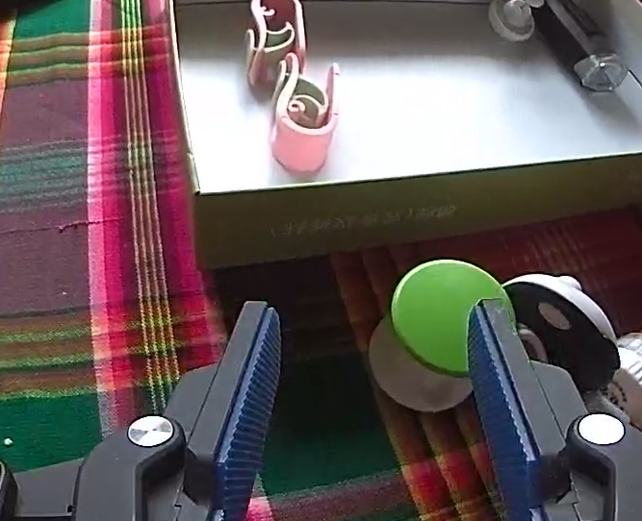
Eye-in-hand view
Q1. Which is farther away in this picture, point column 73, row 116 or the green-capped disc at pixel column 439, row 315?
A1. point column 73, row 116

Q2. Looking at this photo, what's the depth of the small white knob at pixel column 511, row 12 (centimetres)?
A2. 26.2 cm

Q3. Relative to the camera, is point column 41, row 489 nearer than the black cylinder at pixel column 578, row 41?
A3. yes

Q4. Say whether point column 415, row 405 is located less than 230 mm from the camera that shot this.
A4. yes

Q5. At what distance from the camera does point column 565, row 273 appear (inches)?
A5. 7.8 in

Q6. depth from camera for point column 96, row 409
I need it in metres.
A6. 0.151 m

